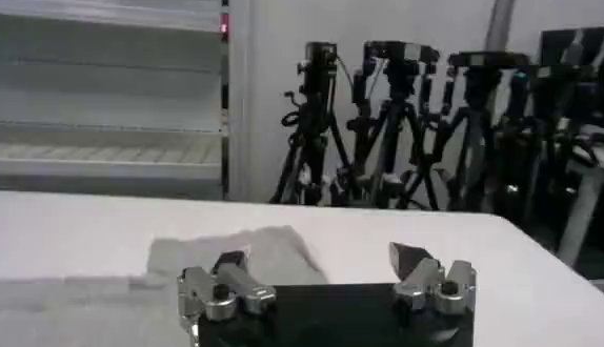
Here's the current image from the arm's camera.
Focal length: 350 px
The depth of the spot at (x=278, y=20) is 1.364 m.
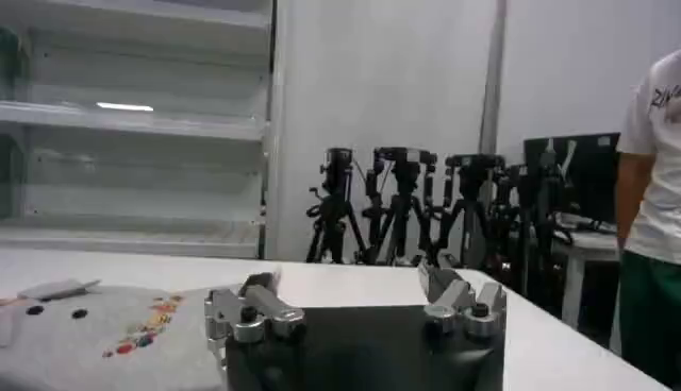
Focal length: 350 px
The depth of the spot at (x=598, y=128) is 1.943 m.
